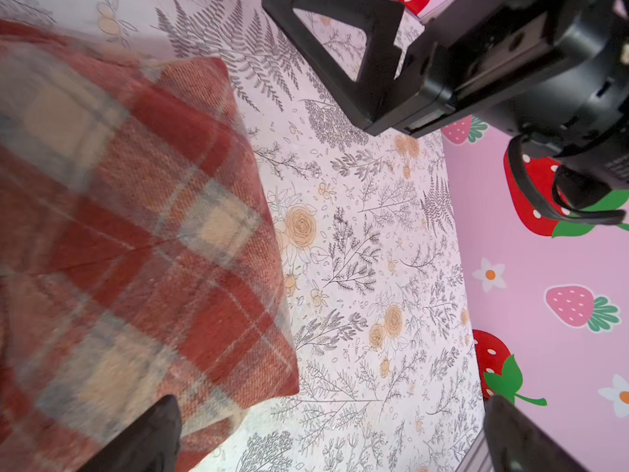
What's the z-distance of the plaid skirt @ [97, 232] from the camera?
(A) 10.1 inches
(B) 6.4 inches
(B)
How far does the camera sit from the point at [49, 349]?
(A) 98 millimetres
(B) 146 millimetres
(B)
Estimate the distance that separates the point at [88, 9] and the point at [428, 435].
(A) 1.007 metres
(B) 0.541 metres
(B)
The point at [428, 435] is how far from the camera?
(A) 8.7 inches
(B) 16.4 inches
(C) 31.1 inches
(B)
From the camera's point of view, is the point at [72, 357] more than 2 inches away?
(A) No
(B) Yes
(B)
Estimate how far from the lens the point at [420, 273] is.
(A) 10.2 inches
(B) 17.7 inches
(B)
